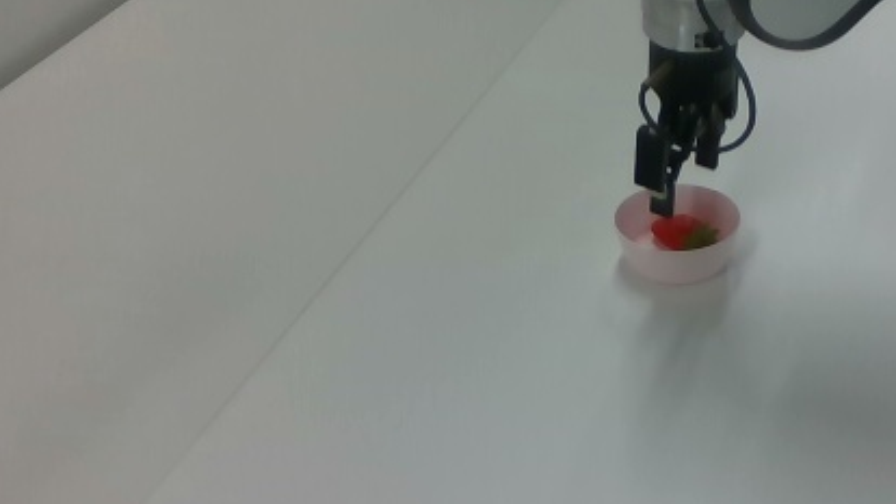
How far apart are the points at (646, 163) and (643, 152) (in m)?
0.011
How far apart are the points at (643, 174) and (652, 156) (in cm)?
2.5
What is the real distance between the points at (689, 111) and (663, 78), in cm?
4.2
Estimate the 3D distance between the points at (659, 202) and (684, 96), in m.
0.108
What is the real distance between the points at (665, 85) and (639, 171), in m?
0.078
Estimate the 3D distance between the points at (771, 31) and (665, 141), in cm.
18.4
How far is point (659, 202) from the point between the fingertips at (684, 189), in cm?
5.6
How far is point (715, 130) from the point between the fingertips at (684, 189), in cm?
6.0
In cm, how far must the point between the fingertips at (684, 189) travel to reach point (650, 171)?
7.0
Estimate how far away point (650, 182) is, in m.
1.139
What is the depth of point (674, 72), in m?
1.093
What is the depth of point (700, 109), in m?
1.147
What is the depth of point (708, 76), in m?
1.092
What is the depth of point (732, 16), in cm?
105.5
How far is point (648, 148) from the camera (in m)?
1.115
